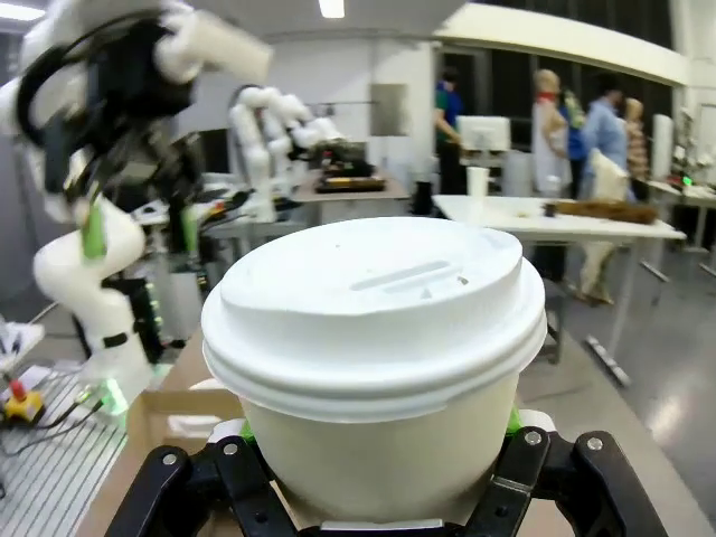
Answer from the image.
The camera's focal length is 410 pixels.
### I want to know how far the surface at (333, 18) is from the camera. (in m) Digits only.
4.397

### Which object, the surface at (527, 189) or the surface at (283, 209), has more distance to the camera?
surface at (527, 189)

### Compute the depth of the carrier at (168, 420) in camera coordinates. (in m) Digits only.
0.299

### From the viewpoint of this shot, is the held cup at (376, 335) under 0.045 m away?
No

